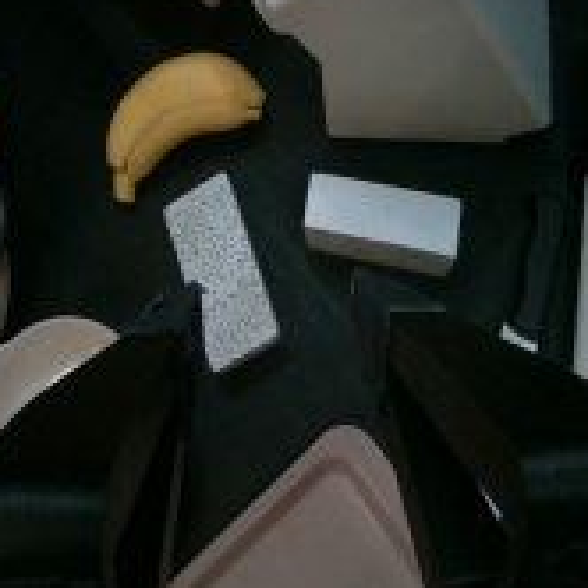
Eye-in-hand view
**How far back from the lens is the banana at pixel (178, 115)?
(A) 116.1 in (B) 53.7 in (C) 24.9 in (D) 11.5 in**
D

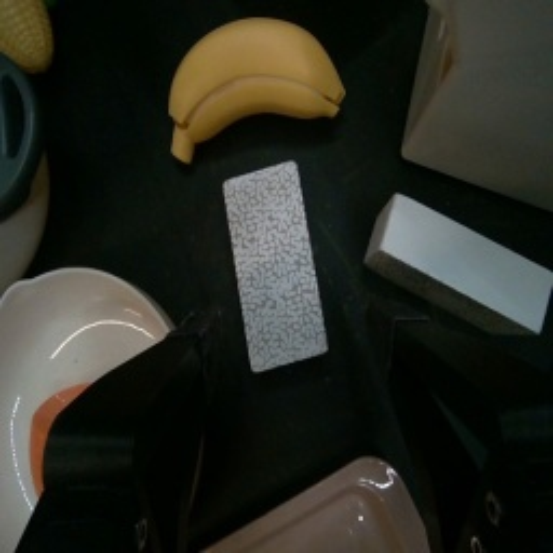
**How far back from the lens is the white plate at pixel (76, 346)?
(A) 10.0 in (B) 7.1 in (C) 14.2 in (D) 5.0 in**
B

